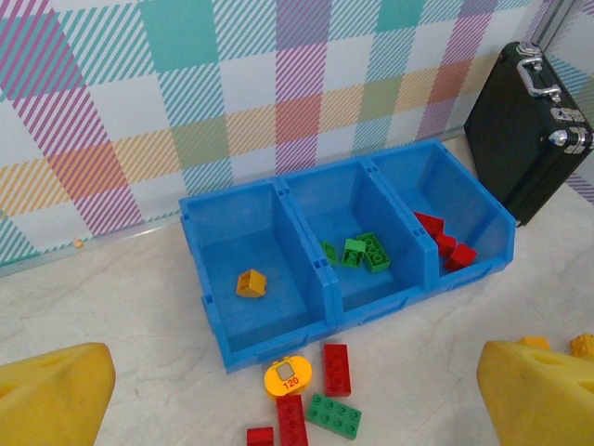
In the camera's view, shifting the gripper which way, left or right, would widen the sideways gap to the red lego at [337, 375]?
Left.
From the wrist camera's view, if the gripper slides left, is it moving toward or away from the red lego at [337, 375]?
Away from.
